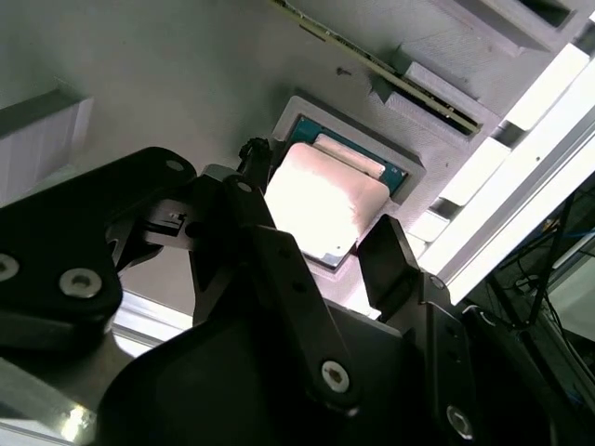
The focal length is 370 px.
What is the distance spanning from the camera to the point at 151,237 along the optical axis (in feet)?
0.35

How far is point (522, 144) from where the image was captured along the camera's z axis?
0.491 ft

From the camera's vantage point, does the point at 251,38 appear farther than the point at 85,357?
Yes

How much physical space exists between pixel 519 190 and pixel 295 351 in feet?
0.46

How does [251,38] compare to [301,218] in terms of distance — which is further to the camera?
[301,218]

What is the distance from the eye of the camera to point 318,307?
81 millimetres

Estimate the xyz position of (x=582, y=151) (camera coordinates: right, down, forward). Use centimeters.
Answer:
(11.8, -2.8, 15.0)

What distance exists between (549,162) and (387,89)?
0.09 meters

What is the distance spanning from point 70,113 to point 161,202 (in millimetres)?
69

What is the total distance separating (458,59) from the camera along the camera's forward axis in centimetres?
12.8

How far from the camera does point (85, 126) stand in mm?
147

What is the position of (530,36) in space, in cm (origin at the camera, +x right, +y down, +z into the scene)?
(6.6, -5.2, 10.3)

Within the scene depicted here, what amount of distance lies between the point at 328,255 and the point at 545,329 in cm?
104.2

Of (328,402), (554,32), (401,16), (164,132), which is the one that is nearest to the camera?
(328,402)

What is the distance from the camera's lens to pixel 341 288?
189 mm

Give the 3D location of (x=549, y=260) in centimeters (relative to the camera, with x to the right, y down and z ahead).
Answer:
(64.3, 10.3, 92.4)

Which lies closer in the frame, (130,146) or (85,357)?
(85,357)

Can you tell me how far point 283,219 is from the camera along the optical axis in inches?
5.88

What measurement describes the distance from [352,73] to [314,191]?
1.77 inches

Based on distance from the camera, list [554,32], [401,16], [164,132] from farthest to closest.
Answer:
[164,132] > [401,16] > [554,32]

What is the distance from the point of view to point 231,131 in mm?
146

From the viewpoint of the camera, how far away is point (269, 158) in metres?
0.13

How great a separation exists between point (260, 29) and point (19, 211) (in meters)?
0.09
